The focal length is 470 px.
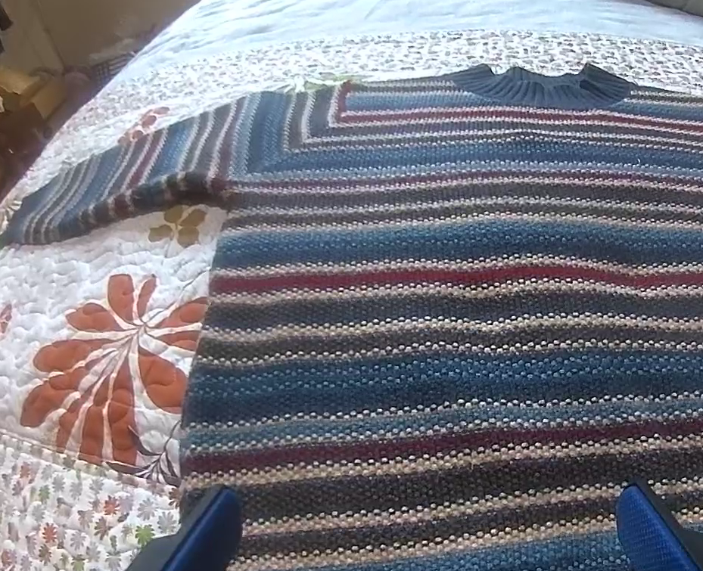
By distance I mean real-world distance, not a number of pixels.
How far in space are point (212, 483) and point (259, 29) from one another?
31.76 inches

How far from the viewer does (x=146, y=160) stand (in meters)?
0.477

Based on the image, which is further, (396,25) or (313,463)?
(396,25)

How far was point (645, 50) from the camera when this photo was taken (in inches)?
19.79

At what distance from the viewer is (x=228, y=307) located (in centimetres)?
29.8

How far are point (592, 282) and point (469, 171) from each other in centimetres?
13.4

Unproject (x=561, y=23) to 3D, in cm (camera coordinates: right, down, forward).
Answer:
(30.4, -43.0, 60.1)

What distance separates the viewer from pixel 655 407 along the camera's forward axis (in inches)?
8.07

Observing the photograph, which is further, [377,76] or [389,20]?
[389,20]

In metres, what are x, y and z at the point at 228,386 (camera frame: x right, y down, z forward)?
(-0.072, 0.056, 0.261)

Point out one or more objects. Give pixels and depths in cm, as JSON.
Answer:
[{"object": "wide bed", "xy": [191, 55], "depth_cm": 74.9}]

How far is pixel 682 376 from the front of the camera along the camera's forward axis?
21.0 centimetres

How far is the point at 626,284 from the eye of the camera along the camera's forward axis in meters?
0.256

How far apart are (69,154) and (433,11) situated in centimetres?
61.9

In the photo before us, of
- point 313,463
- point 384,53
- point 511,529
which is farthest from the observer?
point 384,53

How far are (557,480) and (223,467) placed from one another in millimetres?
174

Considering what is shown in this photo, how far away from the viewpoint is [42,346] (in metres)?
0.333

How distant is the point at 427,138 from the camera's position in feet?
1.265
